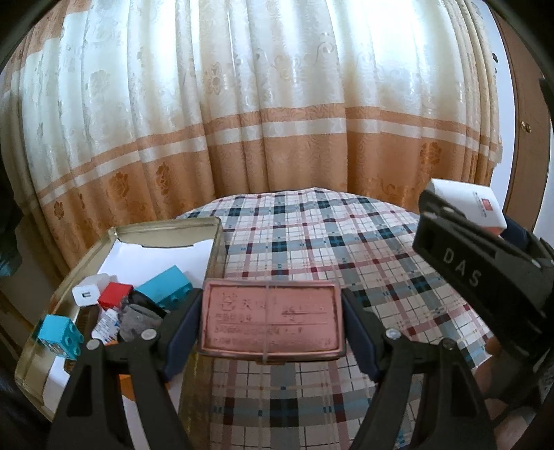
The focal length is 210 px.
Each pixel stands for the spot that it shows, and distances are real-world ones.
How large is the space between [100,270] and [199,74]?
0.446 m

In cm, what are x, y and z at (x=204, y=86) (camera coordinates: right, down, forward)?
(-15.1, -34.3, 37.5)

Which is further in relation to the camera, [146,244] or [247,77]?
[247,77]

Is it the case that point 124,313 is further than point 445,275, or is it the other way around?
point 124,313

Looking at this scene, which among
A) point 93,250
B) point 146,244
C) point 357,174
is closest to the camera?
point 93,250

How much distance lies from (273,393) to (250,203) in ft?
1.085

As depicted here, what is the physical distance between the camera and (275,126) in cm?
40.4

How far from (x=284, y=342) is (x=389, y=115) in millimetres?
596

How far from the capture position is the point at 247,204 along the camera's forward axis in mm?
402

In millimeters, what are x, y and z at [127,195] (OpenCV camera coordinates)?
(-438, -128, 534)

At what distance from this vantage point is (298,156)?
0.442 meters

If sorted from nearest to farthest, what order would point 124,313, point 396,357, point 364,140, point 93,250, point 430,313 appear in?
point 396,357 < point 124,313 < point 430,313 < point 93,250 < point 364,140

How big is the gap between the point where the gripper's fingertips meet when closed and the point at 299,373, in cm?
8.0

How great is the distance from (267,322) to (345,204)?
0.318m

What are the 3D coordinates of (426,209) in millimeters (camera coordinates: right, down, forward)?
(102, -18, 111)

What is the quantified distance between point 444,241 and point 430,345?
1.74 inches

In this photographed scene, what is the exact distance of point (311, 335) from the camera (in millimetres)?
90

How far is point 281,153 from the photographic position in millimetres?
437

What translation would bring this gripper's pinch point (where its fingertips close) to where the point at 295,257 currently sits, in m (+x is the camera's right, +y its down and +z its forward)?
(0.032, -0.009, 0.140)

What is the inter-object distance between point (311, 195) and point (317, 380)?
1.089ft

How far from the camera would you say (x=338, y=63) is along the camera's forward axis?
1.000ft

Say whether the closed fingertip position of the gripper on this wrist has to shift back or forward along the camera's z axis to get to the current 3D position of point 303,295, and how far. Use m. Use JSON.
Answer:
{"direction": "back", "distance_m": 0.029}

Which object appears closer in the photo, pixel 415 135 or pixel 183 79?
pixel 183 79

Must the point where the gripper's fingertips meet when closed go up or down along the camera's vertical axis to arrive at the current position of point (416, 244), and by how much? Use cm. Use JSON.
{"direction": "up", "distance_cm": 3.1}

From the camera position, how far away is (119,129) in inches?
17.39

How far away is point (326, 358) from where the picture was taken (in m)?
0.084

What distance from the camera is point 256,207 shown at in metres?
0.390
